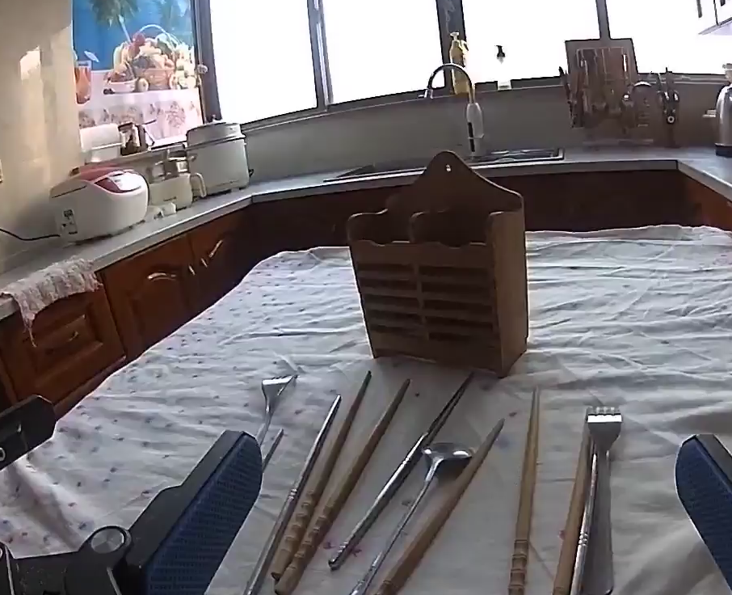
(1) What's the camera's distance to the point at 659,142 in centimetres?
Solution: Looking through the camera, the point at 659,142 is about 151.7 cm away.
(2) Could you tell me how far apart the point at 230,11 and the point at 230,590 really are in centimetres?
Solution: Taking depth into account, the point at 230,11 and the point at 230,590 are 273.6 cm apart.
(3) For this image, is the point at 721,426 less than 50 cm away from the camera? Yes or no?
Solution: Yes
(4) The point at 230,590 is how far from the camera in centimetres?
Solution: The camera is separated from the point at 230,590 by 24.2 cm.
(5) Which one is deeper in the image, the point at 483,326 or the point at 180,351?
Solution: Between the point at 180,351 and the point at 483,326, the one lying at greater depth is the point at 180,351.
